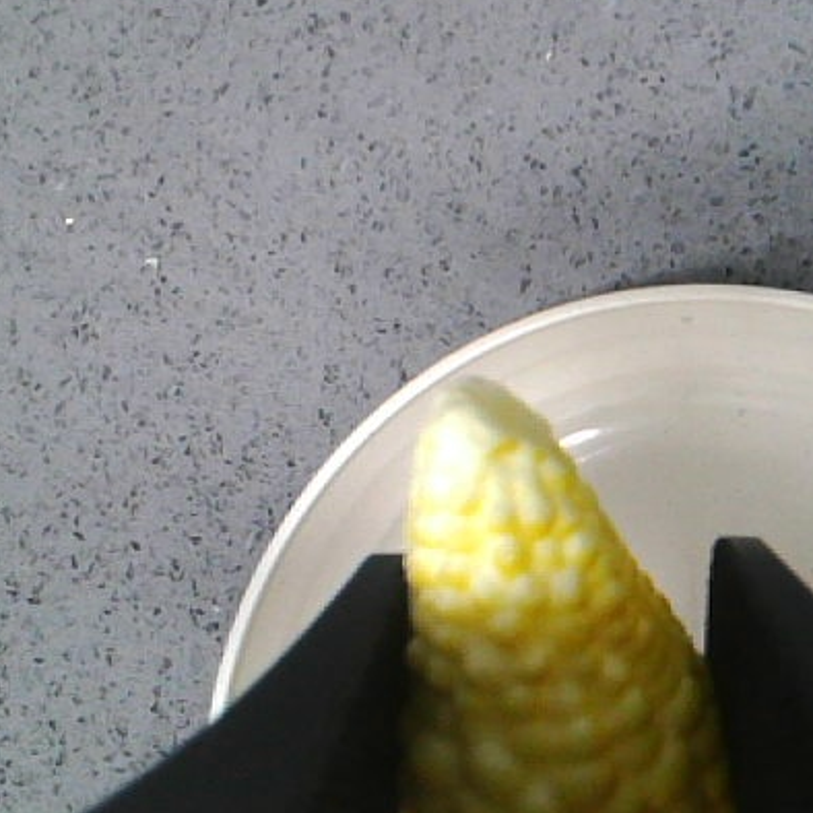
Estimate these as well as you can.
how far from the corn are the gripper tips right now
Measured at the fingertips, my distance to the corn is 2.0 centimeters.
